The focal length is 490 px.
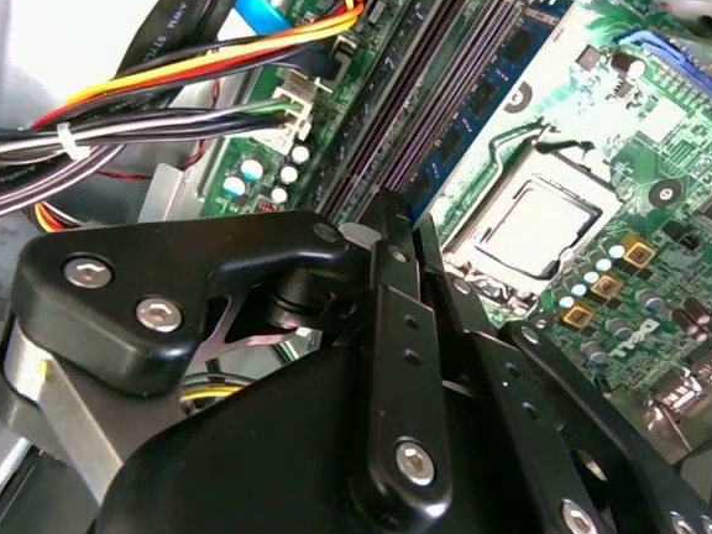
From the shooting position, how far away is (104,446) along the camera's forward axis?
0.216 feet

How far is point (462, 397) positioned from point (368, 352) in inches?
0.88

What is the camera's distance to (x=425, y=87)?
162 millimetres

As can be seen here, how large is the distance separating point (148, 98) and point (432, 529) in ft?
0.372

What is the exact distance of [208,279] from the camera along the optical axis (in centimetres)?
8.6

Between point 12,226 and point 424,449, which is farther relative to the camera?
point 12,226

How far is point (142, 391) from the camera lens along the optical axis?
72 mm

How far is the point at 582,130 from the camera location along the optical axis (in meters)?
0.173

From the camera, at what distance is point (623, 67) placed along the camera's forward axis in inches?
6.02

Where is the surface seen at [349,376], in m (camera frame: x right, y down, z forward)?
(-0.001, 0.019, 0.086)

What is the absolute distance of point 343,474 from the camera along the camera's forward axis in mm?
68

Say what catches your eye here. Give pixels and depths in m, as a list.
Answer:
- blue memory stick [469, 132]: 0.149 m

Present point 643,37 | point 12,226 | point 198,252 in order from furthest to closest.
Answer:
point 12,226 → point 643,37 → point 198,252

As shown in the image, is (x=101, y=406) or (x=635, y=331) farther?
(x=635, y=331)

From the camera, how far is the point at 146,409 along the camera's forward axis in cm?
7.2

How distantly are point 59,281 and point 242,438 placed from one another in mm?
35

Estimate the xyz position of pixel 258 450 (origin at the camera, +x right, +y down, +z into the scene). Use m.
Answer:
(-0.013, 0.025, 0.066)

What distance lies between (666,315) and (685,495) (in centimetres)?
15.5
